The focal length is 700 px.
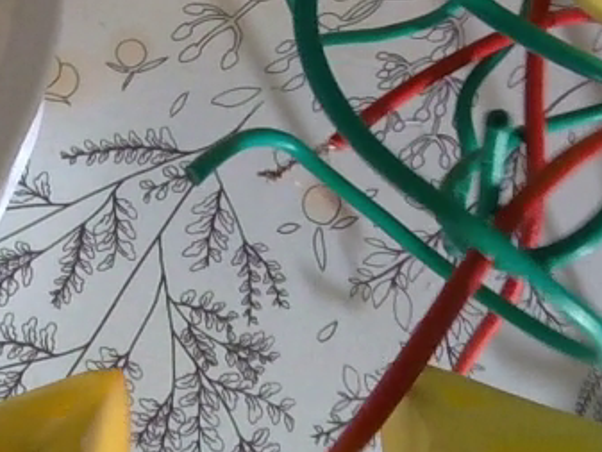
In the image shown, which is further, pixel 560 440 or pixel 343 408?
pixel 343 408

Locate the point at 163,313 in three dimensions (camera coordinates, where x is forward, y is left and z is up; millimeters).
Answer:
(149, 29, -18)

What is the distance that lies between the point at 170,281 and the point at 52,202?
0.030 metres

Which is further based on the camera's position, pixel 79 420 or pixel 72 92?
pixel 72 92

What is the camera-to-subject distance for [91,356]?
0.477ft

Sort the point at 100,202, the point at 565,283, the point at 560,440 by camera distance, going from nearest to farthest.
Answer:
the point at 560,440, the point at 100,202, the point at 565,283

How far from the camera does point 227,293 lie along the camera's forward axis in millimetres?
152

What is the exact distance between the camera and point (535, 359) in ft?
0.544

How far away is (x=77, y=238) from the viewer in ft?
0.480

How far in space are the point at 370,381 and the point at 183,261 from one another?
48 millimetres

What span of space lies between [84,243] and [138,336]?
2.3cm

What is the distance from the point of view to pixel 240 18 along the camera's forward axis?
0.518 feet

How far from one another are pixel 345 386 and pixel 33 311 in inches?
2.69

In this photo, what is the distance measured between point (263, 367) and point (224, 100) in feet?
0.194

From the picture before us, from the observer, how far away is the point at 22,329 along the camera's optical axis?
14.3 cm

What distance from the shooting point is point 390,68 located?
16.5 cm

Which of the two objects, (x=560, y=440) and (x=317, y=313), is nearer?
(x=560, y=440)

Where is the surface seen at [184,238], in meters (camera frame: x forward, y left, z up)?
(0.151, 0.025, -0.003)

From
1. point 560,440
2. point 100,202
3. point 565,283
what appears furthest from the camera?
point 565,283

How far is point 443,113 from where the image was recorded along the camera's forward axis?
16.6 cm

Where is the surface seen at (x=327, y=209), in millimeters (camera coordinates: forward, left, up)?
(159, -6, 4)

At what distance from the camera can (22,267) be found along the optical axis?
14.4 cm
